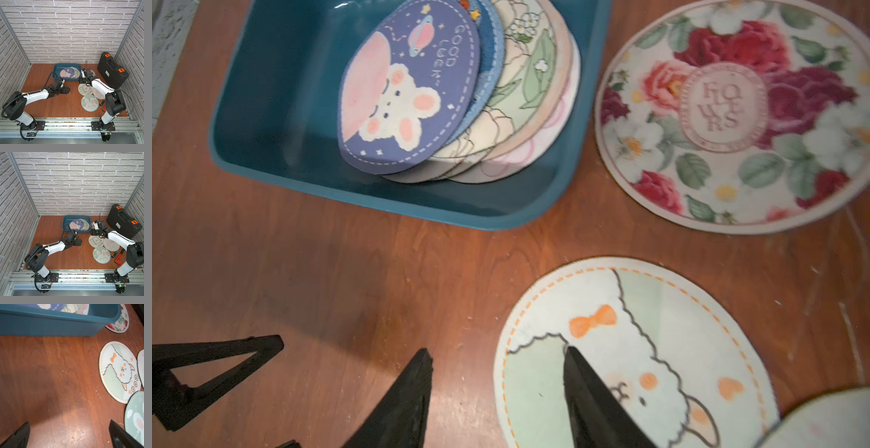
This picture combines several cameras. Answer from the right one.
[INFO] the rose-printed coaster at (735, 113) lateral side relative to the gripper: right
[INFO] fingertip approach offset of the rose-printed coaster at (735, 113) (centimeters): 13.6
